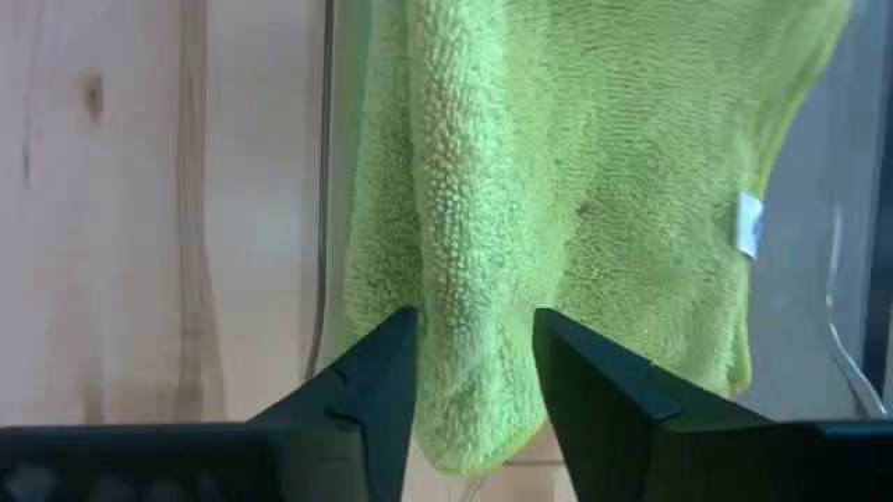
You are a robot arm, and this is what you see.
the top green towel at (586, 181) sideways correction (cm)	3.7 right
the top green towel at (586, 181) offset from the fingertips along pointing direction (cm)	5.4
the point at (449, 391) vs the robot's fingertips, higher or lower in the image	lower
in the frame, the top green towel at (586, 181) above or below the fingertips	above
